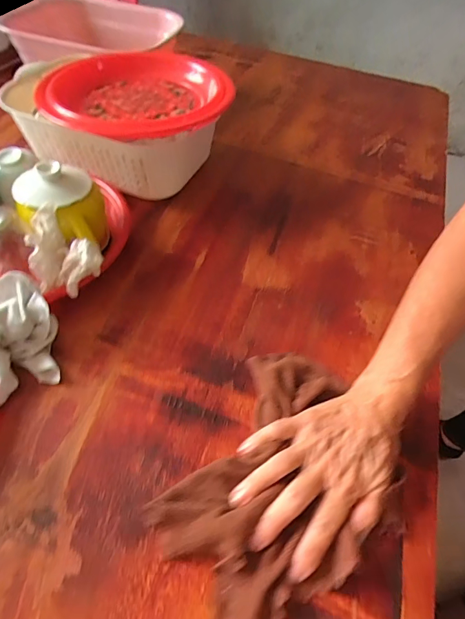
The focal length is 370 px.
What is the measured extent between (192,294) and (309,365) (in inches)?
6.32

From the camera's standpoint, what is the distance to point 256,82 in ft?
2.69

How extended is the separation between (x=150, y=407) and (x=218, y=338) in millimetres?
105

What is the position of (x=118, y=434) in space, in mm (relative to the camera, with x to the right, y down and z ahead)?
(-106, 116, 345)

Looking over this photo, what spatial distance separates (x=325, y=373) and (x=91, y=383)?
0.24m

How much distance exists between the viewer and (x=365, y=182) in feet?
2.08

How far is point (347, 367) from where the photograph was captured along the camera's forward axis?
406 millimetres

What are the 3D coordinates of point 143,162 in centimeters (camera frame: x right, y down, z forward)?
(-11.8, -19.6, 49.3)

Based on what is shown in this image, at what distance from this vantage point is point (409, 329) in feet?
1.05

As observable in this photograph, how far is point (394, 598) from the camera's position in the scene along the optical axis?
11.33 inches

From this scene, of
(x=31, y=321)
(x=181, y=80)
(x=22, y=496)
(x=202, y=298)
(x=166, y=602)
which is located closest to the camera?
(x=166, y=602)

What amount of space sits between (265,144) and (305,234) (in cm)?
23.2

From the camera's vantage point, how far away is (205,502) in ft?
1.00

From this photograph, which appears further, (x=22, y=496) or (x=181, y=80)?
(x=181, y=80)

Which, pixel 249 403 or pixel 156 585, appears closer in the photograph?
pixel 156 585

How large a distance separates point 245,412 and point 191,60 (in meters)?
0.52

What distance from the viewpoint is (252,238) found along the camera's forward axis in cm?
51.9

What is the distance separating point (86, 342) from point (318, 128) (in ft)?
1.92

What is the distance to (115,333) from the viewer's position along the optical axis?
410 millimetres

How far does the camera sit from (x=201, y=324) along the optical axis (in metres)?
0.42

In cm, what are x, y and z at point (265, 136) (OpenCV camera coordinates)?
(6.0, -31.9, 68.5)

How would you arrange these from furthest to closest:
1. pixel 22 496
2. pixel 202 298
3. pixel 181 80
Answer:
pixel 181 80
pixel 202 298
pixel 22 496

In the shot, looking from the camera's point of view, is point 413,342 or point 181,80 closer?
point 413,342
